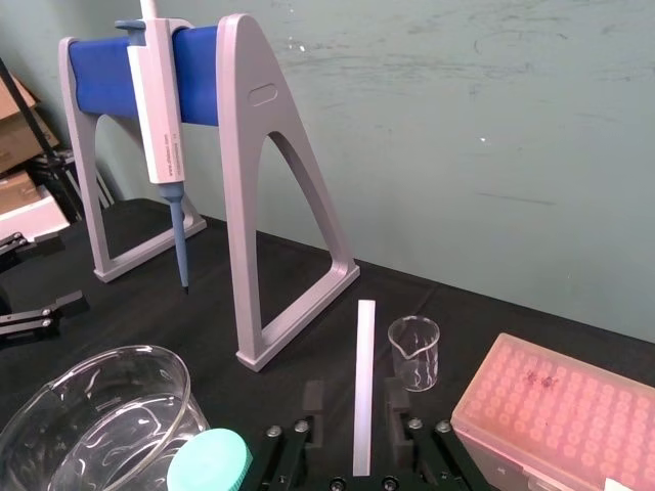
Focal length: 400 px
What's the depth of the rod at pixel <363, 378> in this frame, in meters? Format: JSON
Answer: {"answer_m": 0.170}
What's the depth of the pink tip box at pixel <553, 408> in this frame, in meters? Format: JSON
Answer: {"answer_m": 0.244}
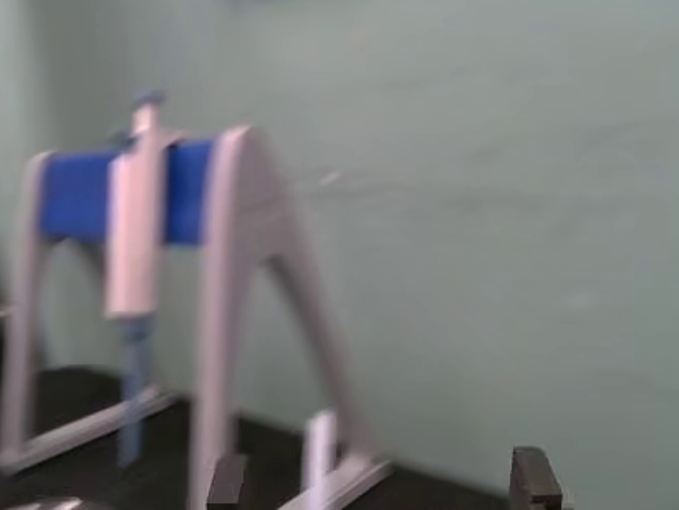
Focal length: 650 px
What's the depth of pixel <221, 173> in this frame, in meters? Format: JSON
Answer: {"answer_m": 0.384}
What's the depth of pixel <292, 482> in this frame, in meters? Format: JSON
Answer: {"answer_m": 0.513}
